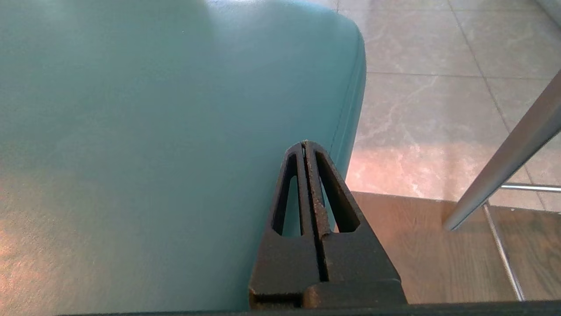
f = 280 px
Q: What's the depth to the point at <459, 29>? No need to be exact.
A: 134 cm
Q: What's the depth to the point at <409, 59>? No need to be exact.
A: 122 cm
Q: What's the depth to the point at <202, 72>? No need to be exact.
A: 22 cm
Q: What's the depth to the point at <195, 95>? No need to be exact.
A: 20 cm
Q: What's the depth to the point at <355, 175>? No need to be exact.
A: 86 cm
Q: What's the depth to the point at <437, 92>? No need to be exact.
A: 107 cm
